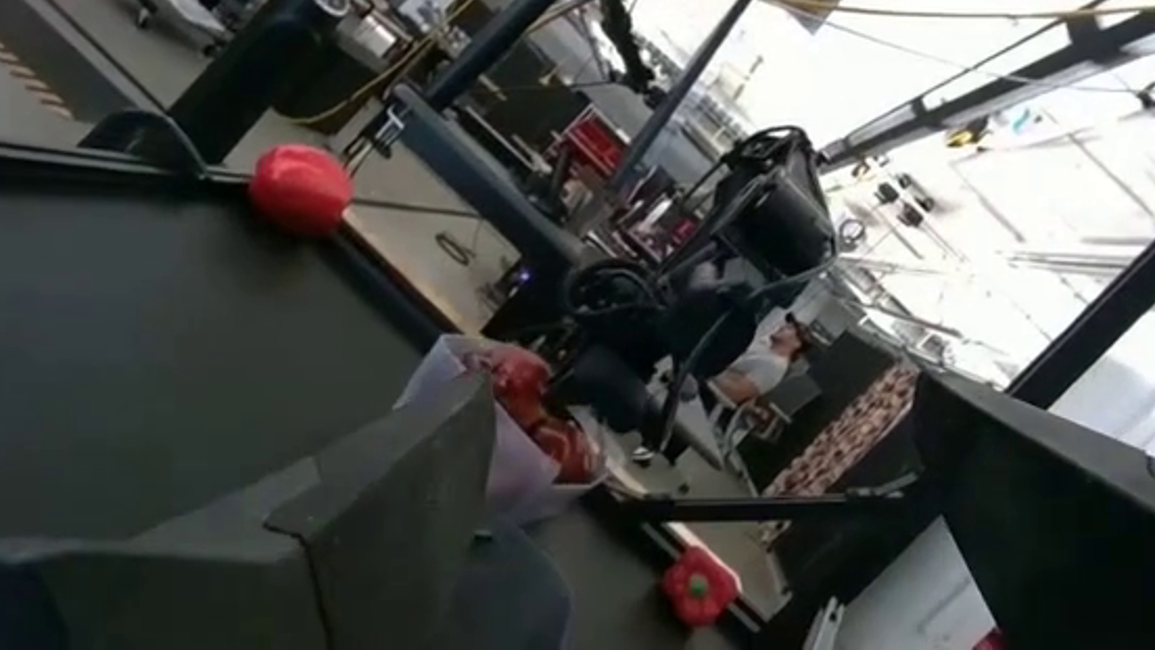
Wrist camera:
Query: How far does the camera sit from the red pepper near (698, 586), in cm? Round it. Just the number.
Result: 67
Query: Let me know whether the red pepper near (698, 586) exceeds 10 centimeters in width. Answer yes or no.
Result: No.
